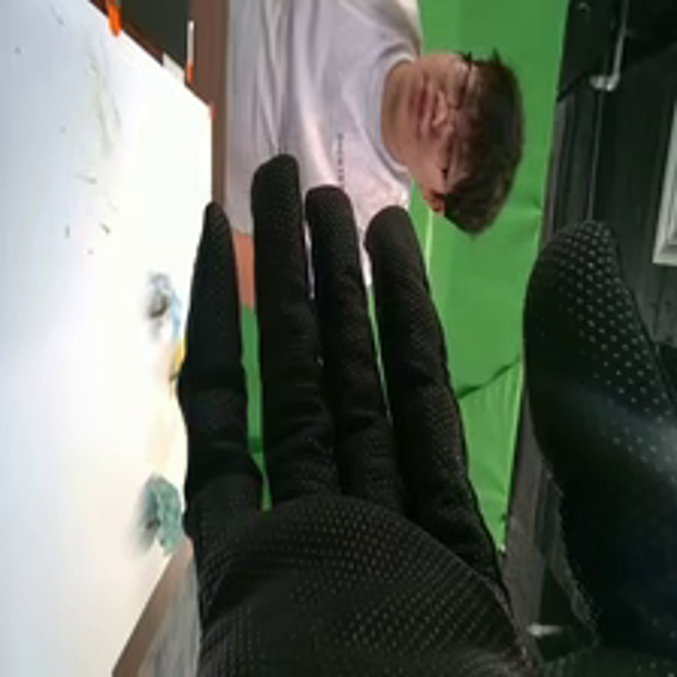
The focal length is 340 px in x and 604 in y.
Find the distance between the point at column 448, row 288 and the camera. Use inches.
54.5 in.
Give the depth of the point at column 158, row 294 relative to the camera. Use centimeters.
32.4 cm.
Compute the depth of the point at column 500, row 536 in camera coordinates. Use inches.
58.2 in.
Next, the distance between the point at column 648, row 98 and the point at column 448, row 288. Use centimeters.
144.8 cm.
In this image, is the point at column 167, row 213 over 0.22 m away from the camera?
Yes.
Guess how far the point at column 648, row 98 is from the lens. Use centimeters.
184.0 cm.
